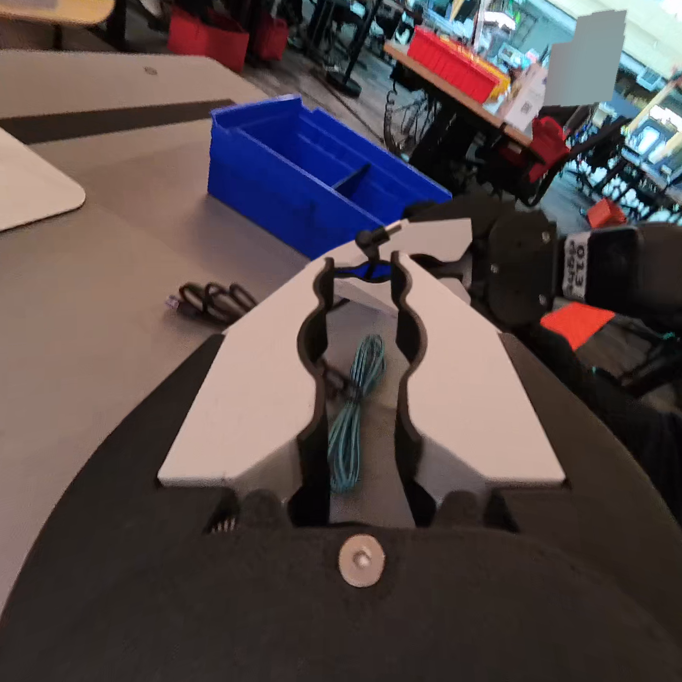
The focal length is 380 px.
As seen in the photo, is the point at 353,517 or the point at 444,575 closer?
the point at 444,575

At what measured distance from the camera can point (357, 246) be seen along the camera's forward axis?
20.8 cm

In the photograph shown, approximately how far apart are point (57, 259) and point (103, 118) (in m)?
0.267

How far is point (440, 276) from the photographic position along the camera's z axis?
8.74 inches

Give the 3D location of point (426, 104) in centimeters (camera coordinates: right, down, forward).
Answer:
(80.5, -221.6, 322.4)

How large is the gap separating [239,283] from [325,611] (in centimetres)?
38.0

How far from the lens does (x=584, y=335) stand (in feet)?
5.342

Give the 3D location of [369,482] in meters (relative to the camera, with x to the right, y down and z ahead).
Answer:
(0.026, 0.113, 0.329)

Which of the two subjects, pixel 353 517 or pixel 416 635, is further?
pixel 353 517

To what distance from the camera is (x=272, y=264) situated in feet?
1.442

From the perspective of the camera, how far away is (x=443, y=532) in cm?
5.5

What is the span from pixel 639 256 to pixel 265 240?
391mm

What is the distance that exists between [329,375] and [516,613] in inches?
12.95

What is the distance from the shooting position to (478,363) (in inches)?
3.33

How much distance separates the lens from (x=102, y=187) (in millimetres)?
402

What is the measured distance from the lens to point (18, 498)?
0.237m

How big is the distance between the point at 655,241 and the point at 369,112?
387.9 cm

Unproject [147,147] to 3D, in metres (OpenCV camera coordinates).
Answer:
(-0.246, -0.252, 0.474)

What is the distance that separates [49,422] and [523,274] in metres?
0.317

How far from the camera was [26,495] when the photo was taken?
0.239 m
